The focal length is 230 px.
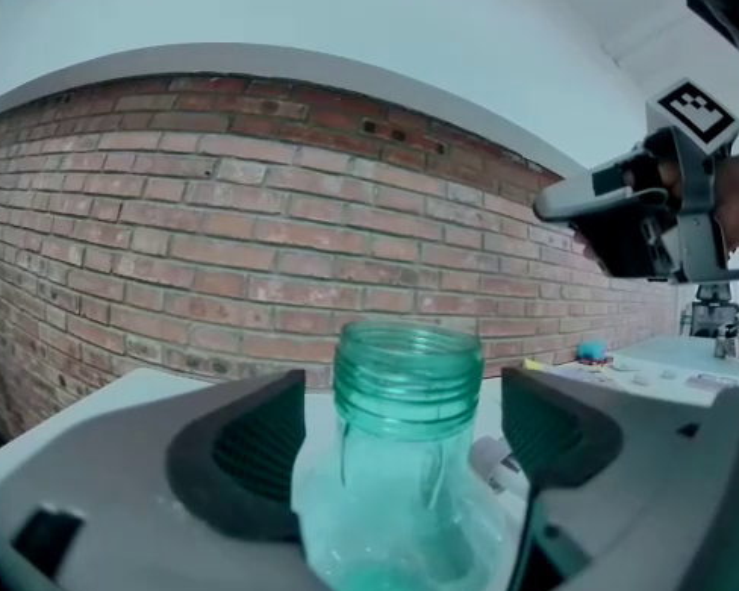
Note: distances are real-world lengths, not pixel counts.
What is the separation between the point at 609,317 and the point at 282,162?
1.354m

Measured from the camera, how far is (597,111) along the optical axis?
1.440 feet

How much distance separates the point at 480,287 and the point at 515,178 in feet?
1.209

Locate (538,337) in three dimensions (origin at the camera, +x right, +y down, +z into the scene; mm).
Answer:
(523, 150, 608)

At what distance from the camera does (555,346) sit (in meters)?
0.629

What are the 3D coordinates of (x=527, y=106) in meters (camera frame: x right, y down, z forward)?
(0.399, -0.484, 0.379)

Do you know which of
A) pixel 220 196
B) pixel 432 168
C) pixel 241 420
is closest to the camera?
pixel 241 420

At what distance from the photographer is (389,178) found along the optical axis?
1.590 feet

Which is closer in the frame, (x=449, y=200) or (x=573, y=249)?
(x=449, y=200)

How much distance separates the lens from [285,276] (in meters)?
0.466

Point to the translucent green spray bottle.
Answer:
(406, 396)

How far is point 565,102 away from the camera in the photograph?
15.90 inches

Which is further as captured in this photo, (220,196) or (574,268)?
(574,268)

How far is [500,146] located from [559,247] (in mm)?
402

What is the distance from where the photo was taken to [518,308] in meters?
0.582

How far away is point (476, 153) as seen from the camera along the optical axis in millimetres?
516

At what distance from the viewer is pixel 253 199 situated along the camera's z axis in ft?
1.440

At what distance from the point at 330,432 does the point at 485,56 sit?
911 millimetres
